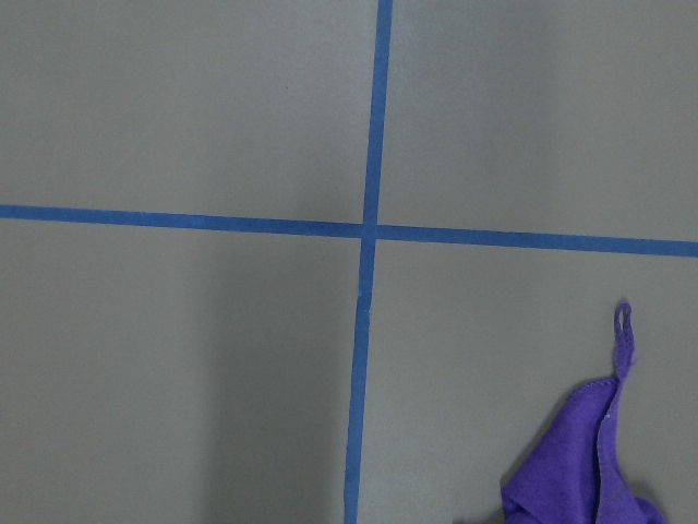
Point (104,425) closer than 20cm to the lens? no
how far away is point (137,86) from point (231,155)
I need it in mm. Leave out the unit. 87
